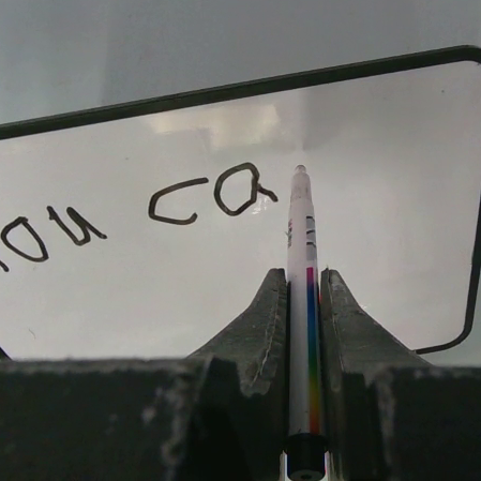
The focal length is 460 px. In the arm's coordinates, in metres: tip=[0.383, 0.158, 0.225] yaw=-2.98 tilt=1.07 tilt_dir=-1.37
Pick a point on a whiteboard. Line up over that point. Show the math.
Whiteboard: at (167, 167)
Spot straight below the gripper: (330, 296)
Offset right in the image ≈ -0.067 m
Offset up in the image ≈ 0.053 m
Image right, in the arm's axes = (cos(yaw), sin(yaw)) = (cos(-2.98), sin(-2.98)) = (-0.987, -0.161)
Image up, in the arm's axes = (-sin(yaw), cos(yaw)) = (0.161, -0.987)
Move = offset right × image right + offset up × image up = -0.067 × (-0.987, -0.161) + 0.053 × (0.161, -0.987) = (0.075, -0.042) m
Goal = tip + move = (0.383, 0.158) + (0.075, -0.042) = (0.458, 0.116) m
Distance to move = √(0.075² + (-0.042)²) = 0.086 m
Already lined up (within 0.02 m)? 0.086 ≥ 0.02, so no
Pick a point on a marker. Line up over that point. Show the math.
Marker: at (306, 442)
Spot straight below the gripper: (330, 296)
Offset right in the image ≈ 0.006 m (measured parallel to the ground, though from here the point appears left of the landing spot)
Offset up in the image ≈ -0.034 m
Image right, in the arm's axes = (cos(yaw), sin(yaw)) = (cos(-2.98), sin(-2.98)) = (-0.987, -0.161)
Image up, in the arm's axes = (-sin(yaw), cos(yaw)) = (0.161, -0.987)
Move = offset right × image right + offset up × image up = 0.006 × (-0.987, -0.161) + (-0.034) × (0.161, -0.987) = (-0.011, 0.033) m
Goal = tip + move = (0.383, 0.158) + (-0.011, 0.033) = (0.372, 0.191) m
Distance to move = √((-0.011)² + 0.033²) = 0.035 m
Already lined up (within 0.02 m)? 0.035 ≥ 0.02, so no
